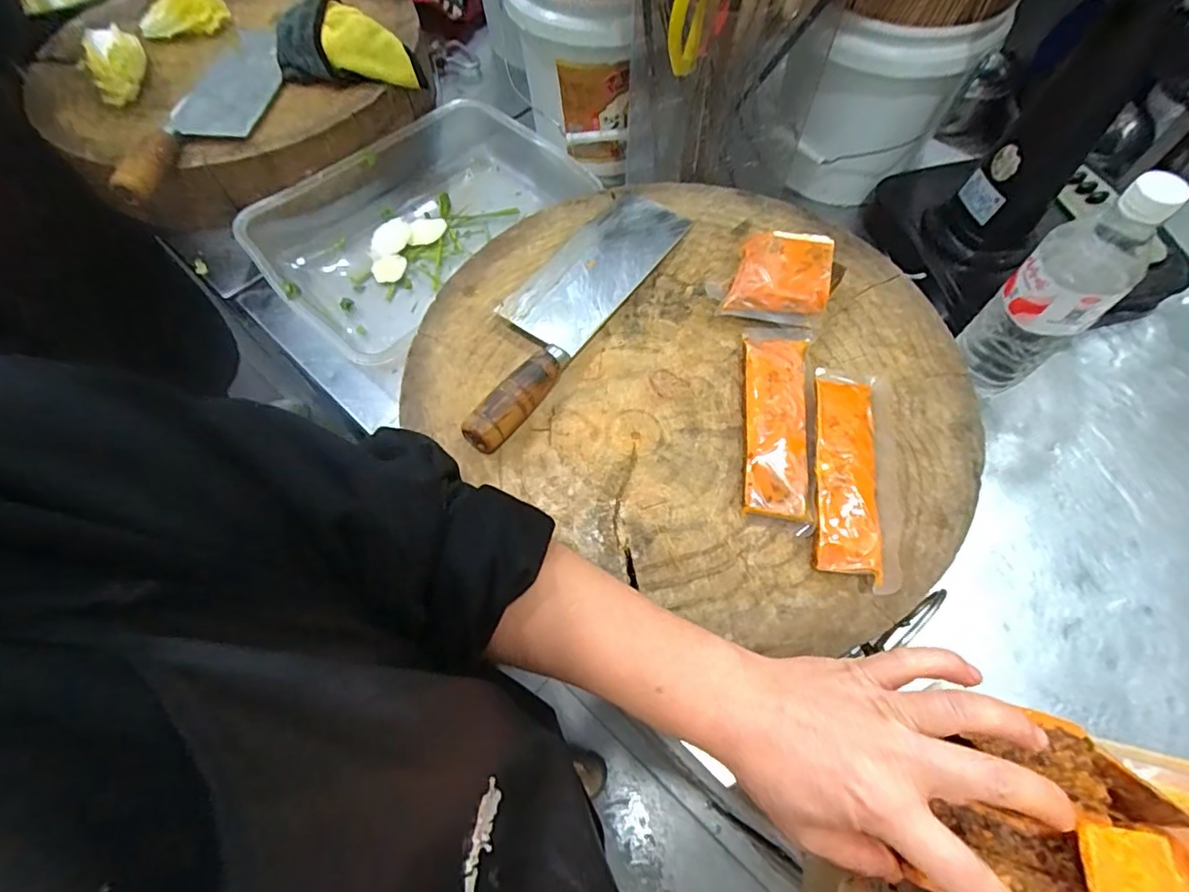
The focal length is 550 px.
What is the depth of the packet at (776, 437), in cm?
42.5
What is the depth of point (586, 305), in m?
0.46
